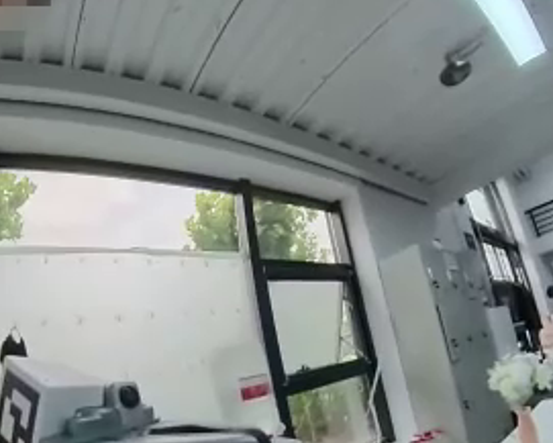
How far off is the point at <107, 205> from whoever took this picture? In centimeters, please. 197.3
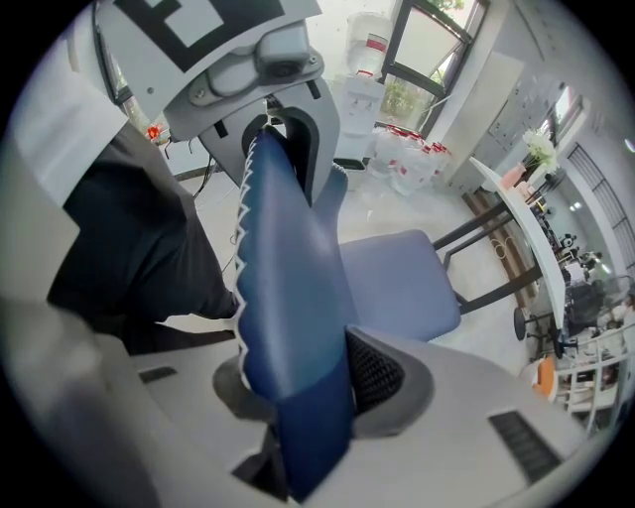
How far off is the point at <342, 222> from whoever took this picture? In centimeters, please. 111.6
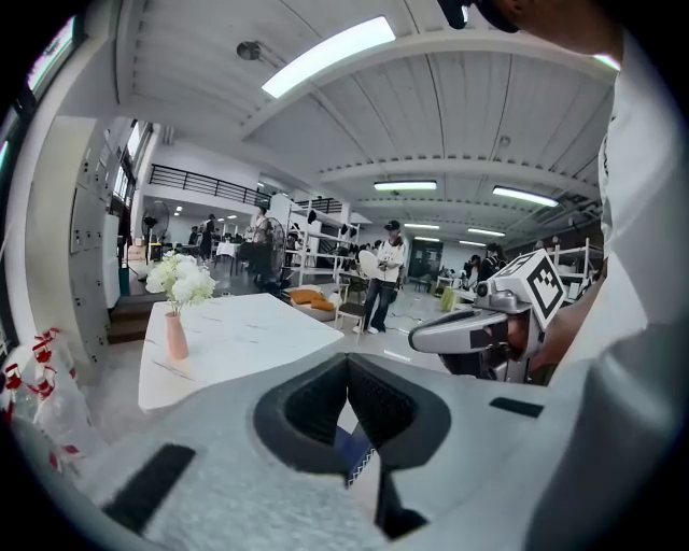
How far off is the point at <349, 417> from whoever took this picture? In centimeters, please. 93.1
